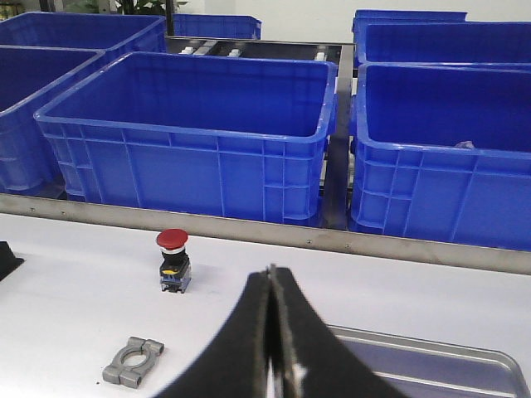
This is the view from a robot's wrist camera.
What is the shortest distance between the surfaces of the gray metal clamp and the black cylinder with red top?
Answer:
83 mm
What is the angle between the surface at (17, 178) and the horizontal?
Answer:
82 deg
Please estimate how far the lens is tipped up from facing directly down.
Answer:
61 deg
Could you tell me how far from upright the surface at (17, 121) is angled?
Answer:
9 deg
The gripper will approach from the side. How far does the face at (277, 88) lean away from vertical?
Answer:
7 deg
